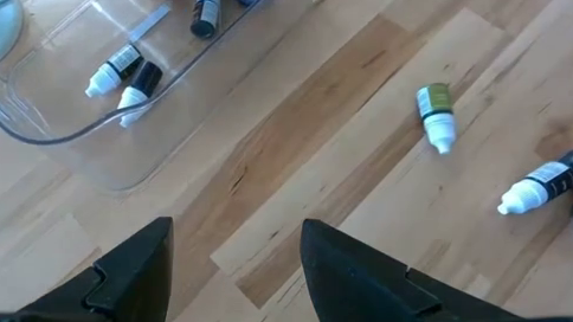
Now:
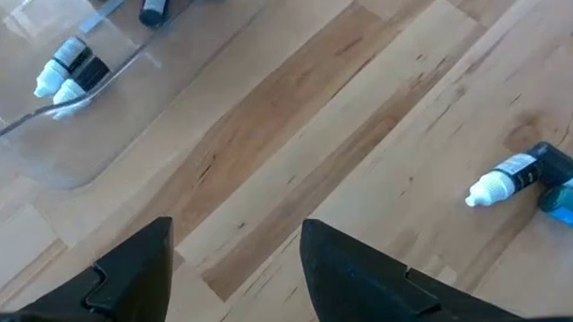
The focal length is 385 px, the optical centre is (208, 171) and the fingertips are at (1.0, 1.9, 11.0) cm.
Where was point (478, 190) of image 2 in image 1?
[511, 198]
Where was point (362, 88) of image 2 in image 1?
[390, 98]
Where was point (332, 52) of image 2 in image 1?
[358, 65]
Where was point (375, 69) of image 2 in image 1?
[402, 79]
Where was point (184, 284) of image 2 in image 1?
[219, 292]
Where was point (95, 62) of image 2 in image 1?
[147, 68]
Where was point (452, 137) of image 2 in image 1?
[482, 146]
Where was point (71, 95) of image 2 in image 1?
[135, 100]
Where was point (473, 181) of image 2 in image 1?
[504, 189]
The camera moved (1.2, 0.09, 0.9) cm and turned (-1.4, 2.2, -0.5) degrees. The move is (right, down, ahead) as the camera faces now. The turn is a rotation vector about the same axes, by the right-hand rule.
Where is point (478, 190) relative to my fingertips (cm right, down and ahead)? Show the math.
Match in image 1: (511, 198)
Lens distortion: small
Corrected for the turn = (511, 198) rotated by (1.4, -2.2, 0.5) degrees = (487, 190)
Parallax in x = 487 - 478 = 9 px, too small to triangulate
Depth by eye: about 24.2 cm
Right of the camera: about 17.2 cm
Down from the camera: about 1.2 cm
From the fingertips = (right, down, depth) - fingertips = (17.2, 1.2, 24.2) - (1.0, 1.9, 11.0) = (16.2, -0.7, 13.2) cm
Between the fingers? no
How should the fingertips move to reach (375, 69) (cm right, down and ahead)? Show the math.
Match in image 1: (402, 79)
Lens distortion: small
Corrected for the turn = (402, 79) rotated by (1.4, -2.2, 0.5) degrees = (386, 72)
Parallax in x = 386 - 375 = 11 px
Pixels from centre = 386 - 208 = 178 px
Depth = (focal length * move right - pixels from centre * move ahead) / parallax = (385 * 1.2 - 178 * 0.9) / 11 = (462 - 160.2) / 11 = 301.8 / 11 = 27.4 cm
Right of the camera = (x - centre x) * depth / focal length = (375 - 208) * 27.4 / 385 = 11.9 cm
Down from the camera = (y - centre y) * depth / focal length = (69 - 171) * 27.4 / 385 = -7.3 cm
From the fingertips = (right, down, depth) - fingertips = (11.9, -7.3, 27.4) - (1.0, 1.9, 11.0) = (10.9, -9.2, 16.4) cm
Between the fingers? no
